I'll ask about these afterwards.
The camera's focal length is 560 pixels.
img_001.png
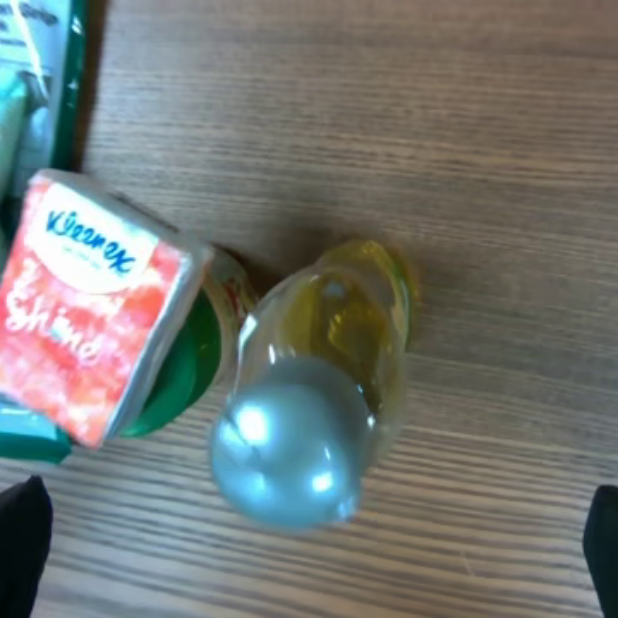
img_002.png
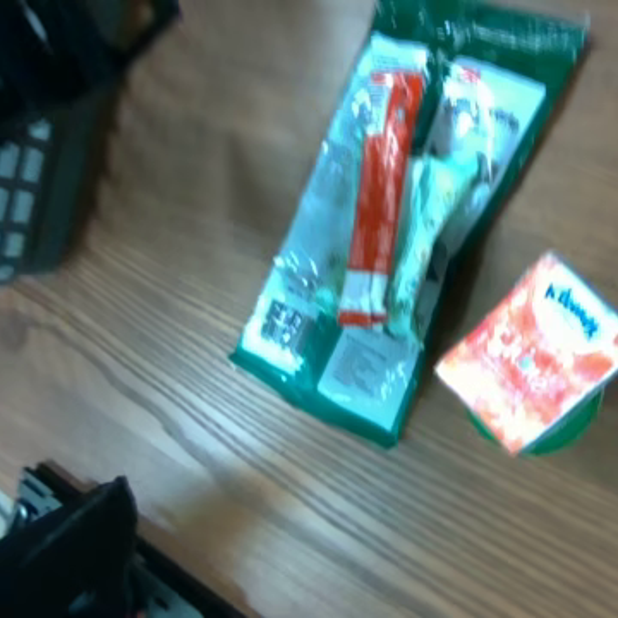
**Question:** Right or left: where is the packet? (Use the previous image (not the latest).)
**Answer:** left

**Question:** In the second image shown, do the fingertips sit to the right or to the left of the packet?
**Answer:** left

